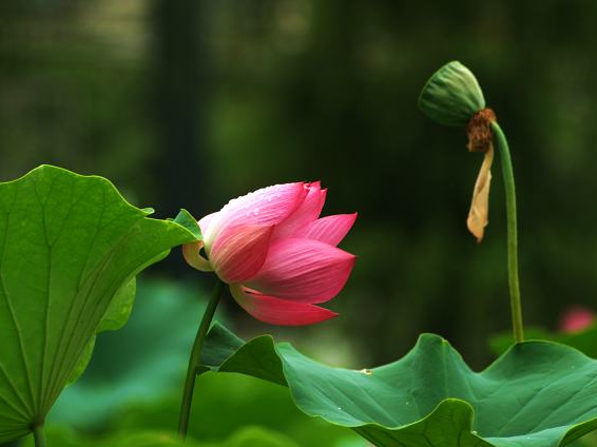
<question>Do you know how wide the pink lotus flower at (277, 252) is? No need to be exact. Tell me briefly.</question>
<answer>Looks like 14 cm.</answer>
<question>the green lotus seed pod broader than 4.1 cm
Reply YES or NO.</question>
<answer>YES</answer>
